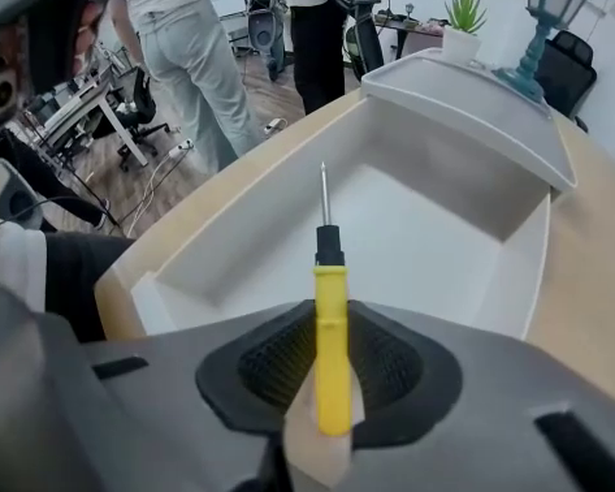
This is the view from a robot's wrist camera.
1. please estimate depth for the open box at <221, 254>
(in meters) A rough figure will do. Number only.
0.13
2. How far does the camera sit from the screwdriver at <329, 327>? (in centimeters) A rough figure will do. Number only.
11
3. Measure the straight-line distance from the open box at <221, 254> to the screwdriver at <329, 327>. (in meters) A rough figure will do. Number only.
0.08
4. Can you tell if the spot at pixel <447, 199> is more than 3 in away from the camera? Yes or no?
yes
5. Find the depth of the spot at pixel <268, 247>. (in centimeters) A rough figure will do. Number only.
15
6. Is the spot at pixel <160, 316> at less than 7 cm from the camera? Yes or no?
no
